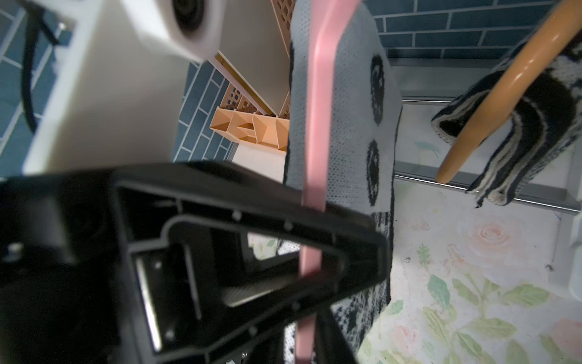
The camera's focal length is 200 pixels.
lateral correction for the black-and-white houndstooth scarf @ x=520, y=152:
Right.
the black-and-white houndstooth scarf @ x=520, y=152 forward offset from the fingertips along the gripper's axis:
8.4 centimeters.
